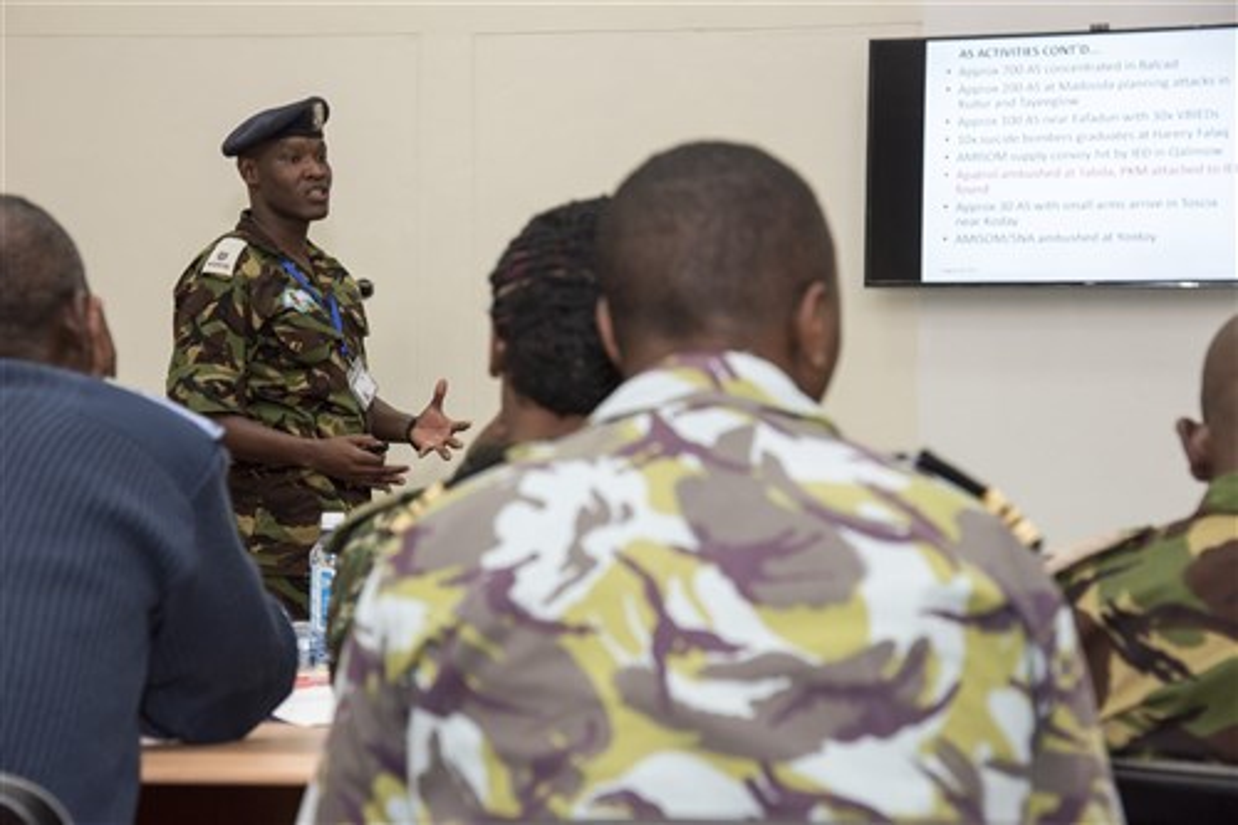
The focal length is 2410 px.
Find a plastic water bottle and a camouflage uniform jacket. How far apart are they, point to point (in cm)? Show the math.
Plastic water bottle: pixel (320, 585), depth ≈ 310.9 cm
Camouflage uniform jacket: pixel (711, 635), depth ≈ 167.9 cm
Gap across the image ≈ 45.6 cm
Depth gap = 310.9 - 167.9 = 143.0 cm
Total distance = sqrt(gap across the image^2 + depth gap^2) = sqrt(45.6^2 + 143.0^2) = 150.1 cm
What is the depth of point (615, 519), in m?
1.709
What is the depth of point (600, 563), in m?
1.700
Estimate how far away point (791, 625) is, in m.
1.674
